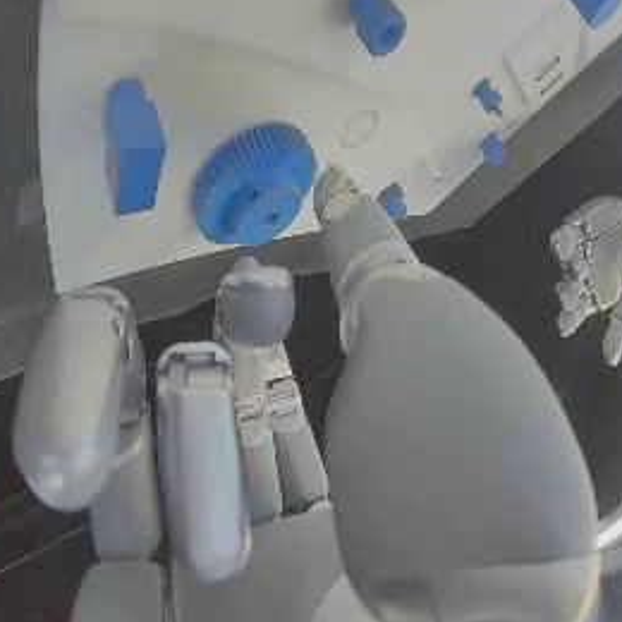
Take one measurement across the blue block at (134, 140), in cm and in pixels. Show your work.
Physical size ≈ 3.1 cm
Edge pixels: (131, 79), (138, 210)
Size in the image = sqrt((138 - 131)^2 + (210 - 79)^2) = 131 px
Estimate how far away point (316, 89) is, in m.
0.119
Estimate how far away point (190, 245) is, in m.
0.159
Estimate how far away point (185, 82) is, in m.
0.083
